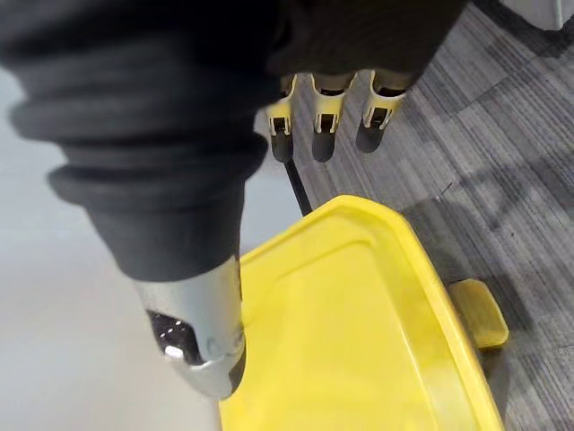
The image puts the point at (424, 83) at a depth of 62 centimetres.
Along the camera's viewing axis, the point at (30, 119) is 5 centimetres out.
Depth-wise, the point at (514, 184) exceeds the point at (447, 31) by 42 centimetres.
